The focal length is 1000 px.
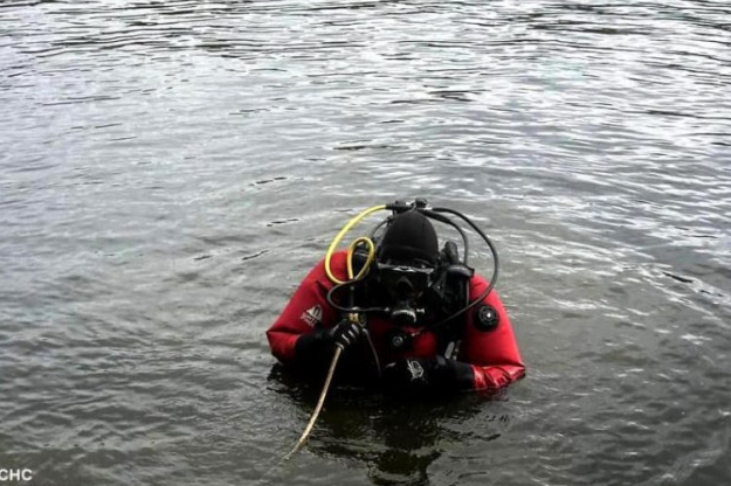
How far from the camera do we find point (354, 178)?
428 inches

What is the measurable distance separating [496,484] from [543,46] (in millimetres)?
11006

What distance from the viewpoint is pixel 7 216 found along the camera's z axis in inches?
386

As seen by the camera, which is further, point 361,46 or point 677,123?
point 361,46

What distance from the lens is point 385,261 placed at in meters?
6.25

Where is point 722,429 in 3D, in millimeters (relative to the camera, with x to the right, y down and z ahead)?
(2311, 1208, 6527)

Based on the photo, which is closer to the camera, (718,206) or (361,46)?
(718,206)

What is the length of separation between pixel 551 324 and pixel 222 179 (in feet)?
14.3

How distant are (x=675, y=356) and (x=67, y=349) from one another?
14.7 ft

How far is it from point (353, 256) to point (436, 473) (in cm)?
148

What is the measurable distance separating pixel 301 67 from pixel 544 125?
4.13m

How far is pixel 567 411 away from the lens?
22.0 ft

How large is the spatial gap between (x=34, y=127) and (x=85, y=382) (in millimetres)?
6179

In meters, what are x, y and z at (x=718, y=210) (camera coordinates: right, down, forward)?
(3.49, -0.32, 9.90)

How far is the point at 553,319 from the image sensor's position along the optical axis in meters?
7.96

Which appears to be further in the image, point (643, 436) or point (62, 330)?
point (62, 330)

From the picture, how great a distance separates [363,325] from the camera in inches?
253

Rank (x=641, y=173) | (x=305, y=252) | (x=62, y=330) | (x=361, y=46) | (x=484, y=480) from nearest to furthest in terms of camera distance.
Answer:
(x=484, y=480) → (x=62, y=330) → (x=305, y=252) → (x=641, y=173) → (x=361, y=46)

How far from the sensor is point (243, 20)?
17.4 meters

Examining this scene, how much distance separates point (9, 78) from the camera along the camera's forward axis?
14251 millimetres

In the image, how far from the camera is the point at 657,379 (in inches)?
279

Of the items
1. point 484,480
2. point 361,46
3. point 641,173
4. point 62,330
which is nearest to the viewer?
point 484,480

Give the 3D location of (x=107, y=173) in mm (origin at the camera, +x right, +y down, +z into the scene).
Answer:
(-2812, -757, 10913)
